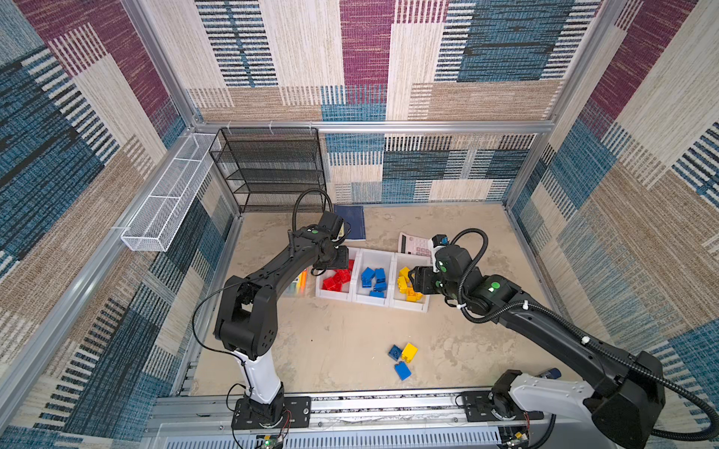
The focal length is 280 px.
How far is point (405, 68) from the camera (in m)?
0.833
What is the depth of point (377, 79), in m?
0.856
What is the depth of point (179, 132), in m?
0.898
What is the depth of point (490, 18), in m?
0.738
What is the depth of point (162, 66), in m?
0.785
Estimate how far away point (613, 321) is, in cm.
76.0
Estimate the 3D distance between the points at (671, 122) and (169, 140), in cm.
125.5
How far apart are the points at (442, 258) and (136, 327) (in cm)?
76.7
